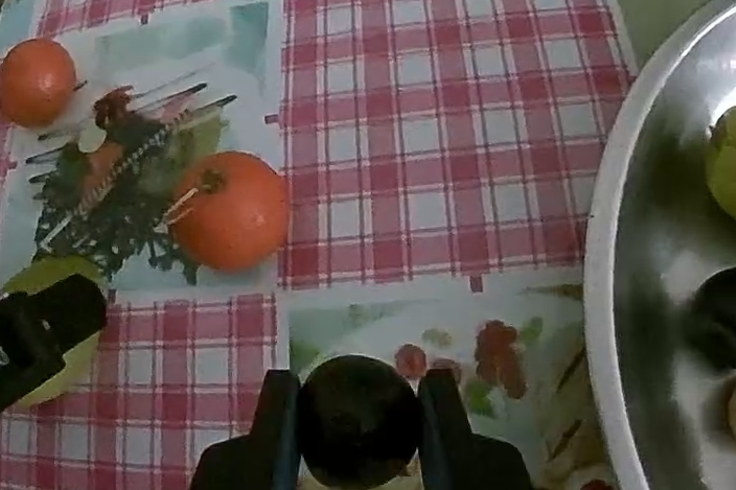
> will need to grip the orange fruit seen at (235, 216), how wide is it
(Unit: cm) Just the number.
3.0
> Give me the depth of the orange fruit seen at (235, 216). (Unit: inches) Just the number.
7.1
